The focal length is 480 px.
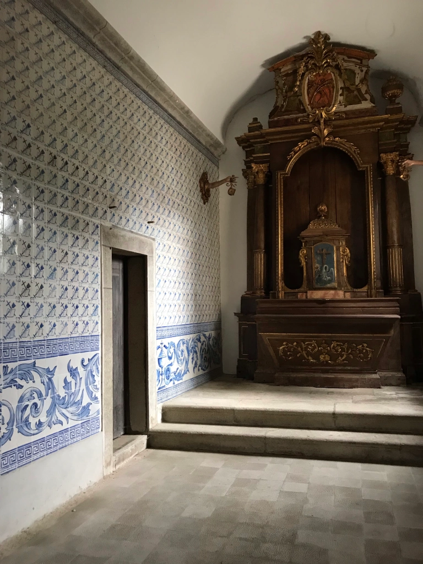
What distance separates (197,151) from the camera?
6.07m

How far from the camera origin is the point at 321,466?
148 inches

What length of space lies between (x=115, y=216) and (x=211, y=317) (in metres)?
2.68

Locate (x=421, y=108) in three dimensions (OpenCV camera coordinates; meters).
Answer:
(2.61, -2.15, 5.96)

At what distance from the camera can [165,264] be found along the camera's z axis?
4.95 metres

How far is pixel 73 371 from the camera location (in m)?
3.33

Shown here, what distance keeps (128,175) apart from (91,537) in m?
2.84

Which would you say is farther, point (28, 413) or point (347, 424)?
point (347, 424)

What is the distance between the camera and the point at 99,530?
2779 mm

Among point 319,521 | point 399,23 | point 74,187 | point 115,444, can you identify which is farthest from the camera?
point 399,23

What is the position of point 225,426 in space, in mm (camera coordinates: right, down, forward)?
(128, 1322, 4391)

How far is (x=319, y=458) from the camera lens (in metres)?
3.93

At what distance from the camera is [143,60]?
14.1 feet

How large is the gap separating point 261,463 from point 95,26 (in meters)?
3.63

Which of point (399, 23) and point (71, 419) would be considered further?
point (399, 23)

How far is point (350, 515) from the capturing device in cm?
289

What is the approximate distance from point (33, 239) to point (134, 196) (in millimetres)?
1504

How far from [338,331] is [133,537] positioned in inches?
136

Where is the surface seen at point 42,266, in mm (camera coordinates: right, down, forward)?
(-1075, -96, 3059)

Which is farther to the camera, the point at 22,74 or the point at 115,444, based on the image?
the point at 115,444

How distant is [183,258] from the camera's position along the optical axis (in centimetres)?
548

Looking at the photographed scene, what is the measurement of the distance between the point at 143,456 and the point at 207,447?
0.56m

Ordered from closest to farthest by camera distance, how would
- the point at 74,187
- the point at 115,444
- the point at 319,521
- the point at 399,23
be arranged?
the point at 319,521
the point at 74,187
the point at 115,444
the point at 399,23
